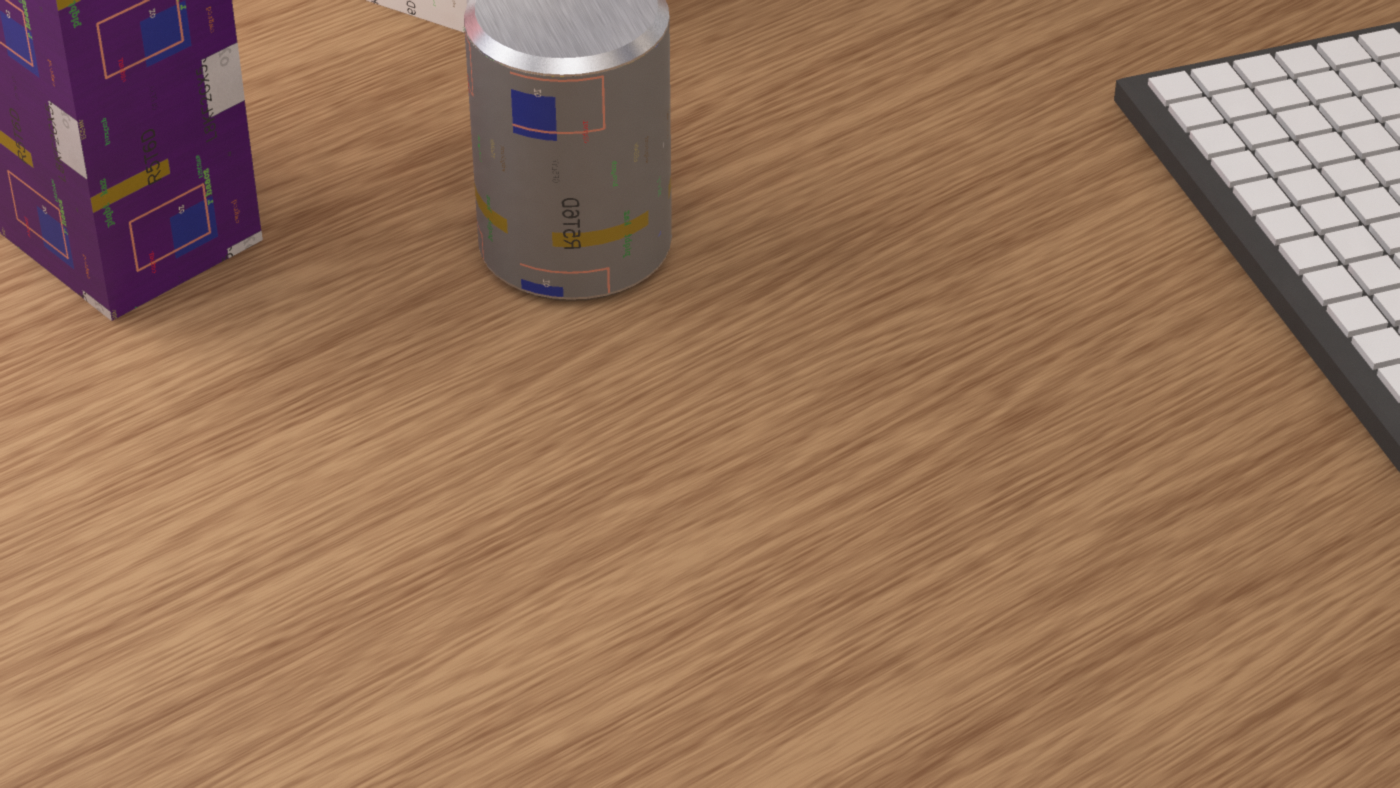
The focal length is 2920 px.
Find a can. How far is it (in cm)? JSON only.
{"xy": [570, 142], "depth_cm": 104.6}
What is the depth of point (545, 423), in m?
1.05
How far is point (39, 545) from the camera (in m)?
1.00
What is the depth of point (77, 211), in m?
1.07
